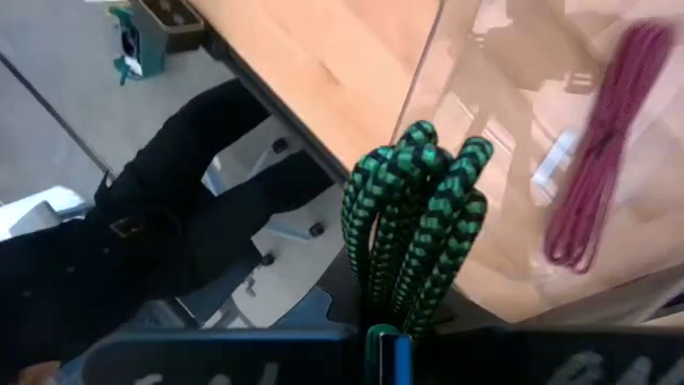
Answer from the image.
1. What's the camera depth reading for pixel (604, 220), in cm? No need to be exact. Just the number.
24
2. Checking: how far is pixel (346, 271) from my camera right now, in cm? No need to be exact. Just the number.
8
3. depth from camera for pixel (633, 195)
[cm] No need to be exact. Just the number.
24
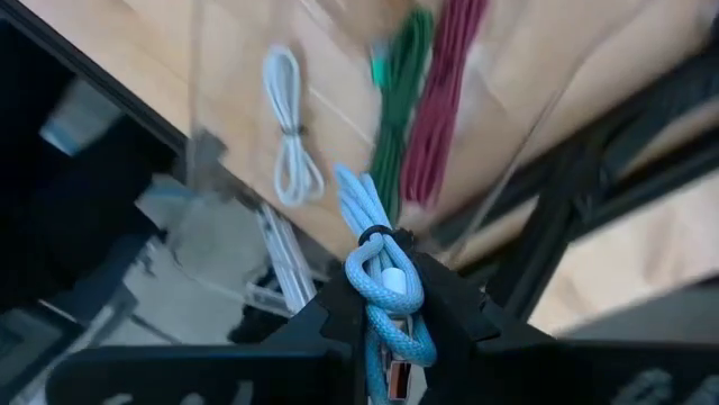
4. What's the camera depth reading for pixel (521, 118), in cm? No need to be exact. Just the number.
25
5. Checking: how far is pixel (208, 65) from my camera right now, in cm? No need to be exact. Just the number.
26
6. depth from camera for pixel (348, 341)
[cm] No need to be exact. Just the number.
6
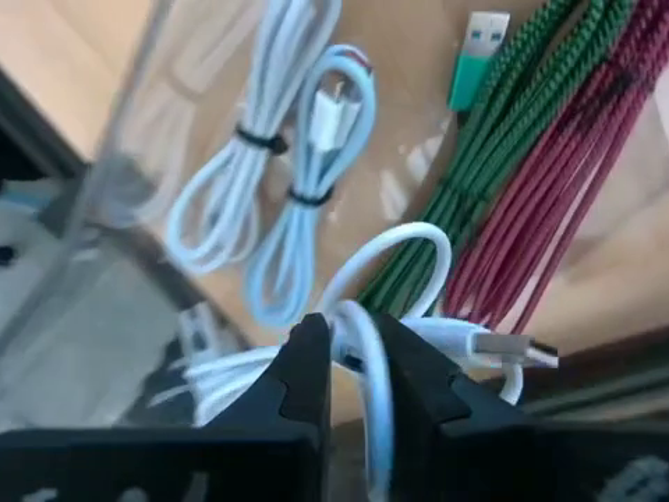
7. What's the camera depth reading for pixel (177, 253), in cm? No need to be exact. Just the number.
20
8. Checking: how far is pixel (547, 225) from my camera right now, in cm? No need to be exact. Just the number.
16
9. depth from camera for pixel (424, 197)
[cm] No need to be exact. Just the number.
18
